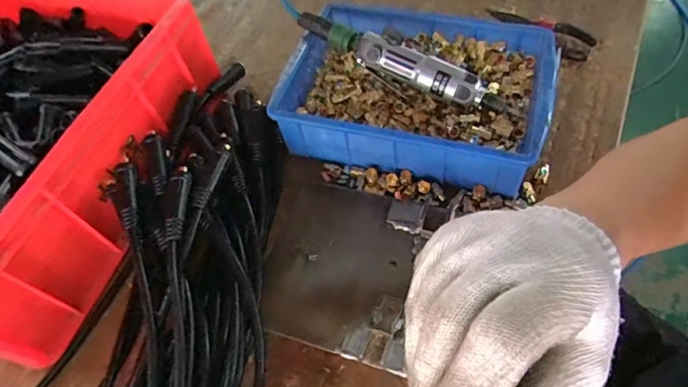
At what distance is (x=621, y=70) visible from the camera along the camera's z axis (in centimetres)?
57.0

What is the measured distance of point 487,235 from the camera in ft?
0.65

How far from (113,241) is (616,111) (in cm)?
60.0

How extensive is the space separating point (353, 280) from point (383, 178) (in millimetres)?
126

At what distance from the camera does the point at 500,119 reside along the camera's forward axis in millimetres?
482

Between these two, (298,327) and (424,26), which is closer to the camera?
(298,327)

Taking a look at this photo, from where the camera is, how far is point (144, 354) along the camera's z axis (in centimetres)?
40.5

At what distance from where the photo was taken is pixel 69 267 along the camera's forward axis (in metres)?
0.46

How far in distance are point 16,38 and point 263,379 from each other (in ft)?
1.68

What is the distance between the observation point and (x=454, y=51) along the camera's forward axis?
542 mm

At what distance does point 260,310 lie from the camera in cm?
44.6

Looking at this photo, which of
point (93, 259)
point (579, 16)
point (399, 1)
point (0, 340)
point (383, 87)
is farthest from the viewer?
point (399, 1)

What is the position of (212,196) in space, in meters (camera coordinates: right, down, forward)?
(-0.131, 0.003, 0.465)

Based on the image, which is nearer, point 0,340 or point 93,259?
point 0,340

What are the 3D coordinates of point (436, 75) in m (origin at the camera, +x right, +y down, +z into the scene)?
(0.101, -0.128, 0.485)

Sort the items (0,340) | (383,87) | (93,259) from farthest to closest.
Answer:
(383,87), (93,259), (0,340)

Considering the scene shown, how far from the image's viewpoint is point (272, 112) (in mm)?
496

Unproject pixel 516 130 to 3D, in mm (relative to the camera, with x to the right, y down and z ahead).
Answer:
(185, -68, 471)

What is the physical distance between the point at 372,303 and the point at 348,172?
0.17 m

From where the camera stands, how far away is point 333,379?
0.42 meters

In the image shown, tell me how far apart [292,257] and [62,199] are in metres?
0.21

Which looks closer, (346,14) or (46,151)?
(46,151)
